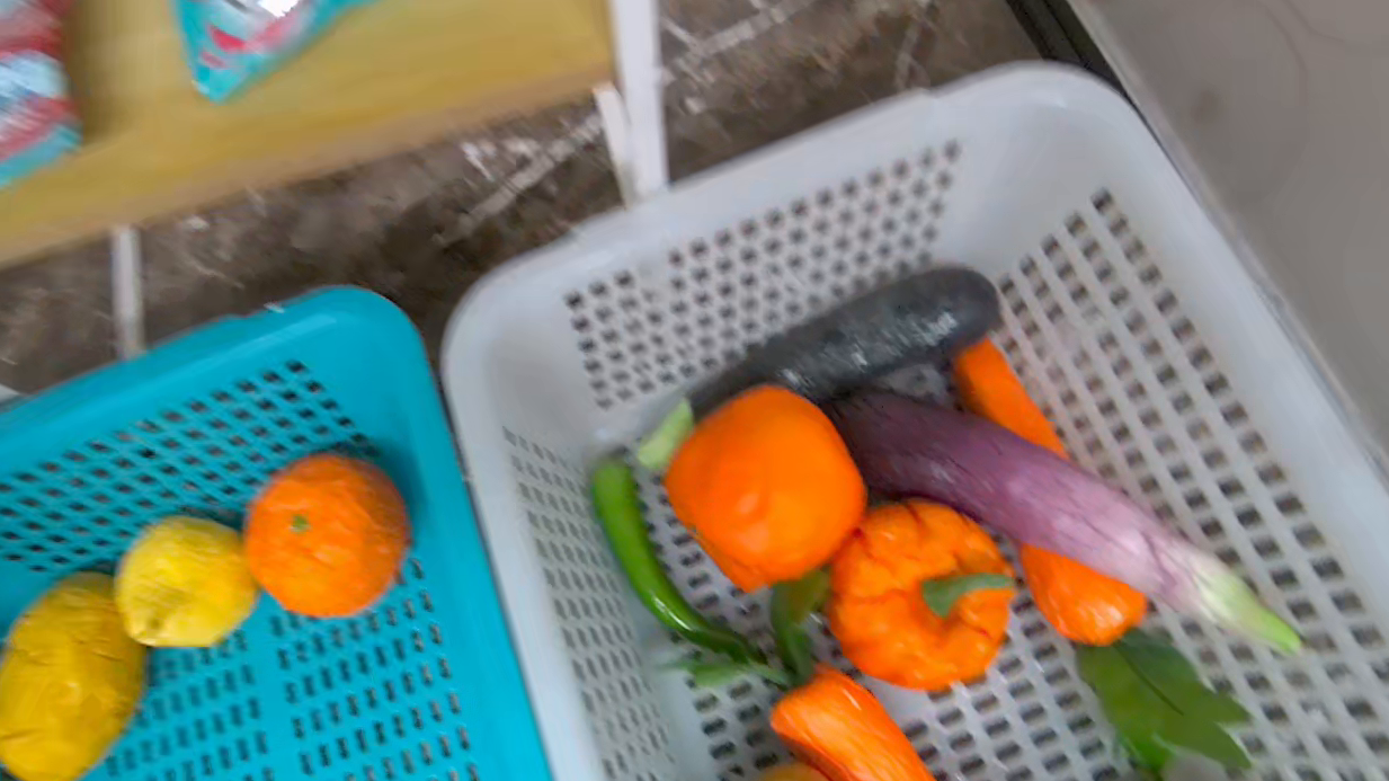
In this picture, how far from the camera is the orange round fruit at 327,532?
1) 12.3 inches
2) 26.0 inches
1
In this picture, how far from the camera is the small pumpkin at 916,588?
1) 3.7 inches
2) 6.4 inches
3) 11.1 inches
3
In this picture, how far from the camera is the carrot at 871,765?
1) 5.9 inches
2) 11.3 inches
2
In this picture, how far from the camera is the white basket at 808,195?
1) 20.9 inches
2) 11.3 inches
2
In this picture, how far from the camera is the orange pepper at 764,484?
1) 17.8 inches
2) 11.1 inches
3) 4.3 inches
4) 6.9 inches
2
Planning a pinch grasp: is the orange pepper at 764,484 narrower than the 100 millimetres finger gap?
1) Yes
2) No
1
